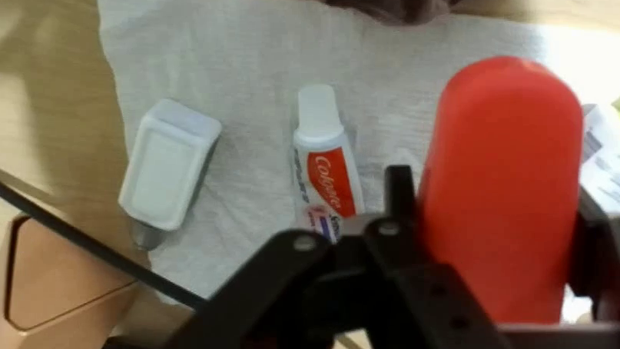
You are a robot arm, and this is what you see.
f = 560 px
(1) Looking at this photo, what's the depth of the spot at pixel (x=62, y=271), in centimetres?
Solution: 30.9
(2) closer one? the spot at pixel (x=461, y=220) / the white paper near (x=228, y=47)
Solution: spot at pixel (x=461, y=220)
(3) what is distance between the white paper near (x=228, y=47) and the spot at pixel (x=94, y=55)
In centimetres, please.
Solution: 6.4
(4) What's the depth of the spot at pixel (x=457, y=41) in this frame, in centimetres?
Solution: 23.1
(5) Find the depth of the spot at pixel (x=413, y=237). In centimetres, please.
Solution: 12.2
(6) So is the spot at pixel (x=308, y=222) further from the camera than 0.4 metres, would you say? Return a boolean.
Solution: false
